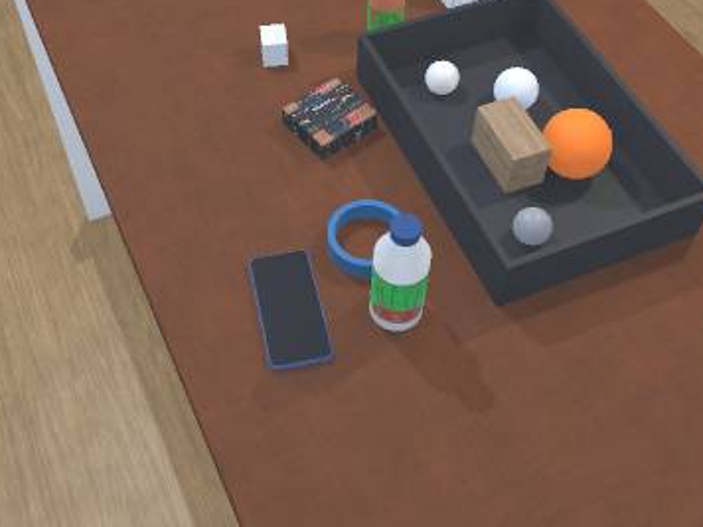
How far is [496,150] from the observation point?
1073 millimetres

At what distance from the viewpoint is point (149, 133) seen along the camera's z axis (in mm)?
1131

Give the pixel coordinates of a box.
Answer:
(330, 119)

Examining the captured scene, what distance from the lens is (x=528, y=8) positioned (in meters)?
1.214

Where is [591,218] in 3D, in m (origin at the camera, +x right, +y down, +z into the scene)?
(0.277, -0.053, 1.071)

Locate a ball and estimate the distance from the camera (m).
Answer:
(532,225), 1.015 m

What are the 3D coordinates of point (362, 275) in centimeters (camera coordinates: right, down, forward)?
(1.2, 1.2, 101.6)

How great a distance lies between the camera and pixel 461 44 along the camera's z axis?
3.986ft

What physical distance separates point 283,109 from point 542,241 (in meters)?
0.351

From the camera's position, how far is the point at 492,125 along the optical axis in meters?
1.067

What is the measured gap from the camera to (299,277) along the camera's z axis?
1.008 metres

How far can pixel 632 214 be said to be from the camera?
1076 mm

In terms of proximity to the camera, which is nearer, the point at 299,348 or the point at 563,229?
the point at 299,348

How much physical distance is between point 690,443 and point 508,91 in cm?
45.7

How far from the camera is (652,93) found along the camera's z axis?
1.191m

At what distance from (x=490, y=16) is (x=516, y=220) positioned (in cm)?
32.2

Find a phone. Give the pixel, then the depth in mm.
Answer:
(291, 310), 984 mm

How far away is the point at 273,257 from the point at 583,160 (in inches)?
14.49
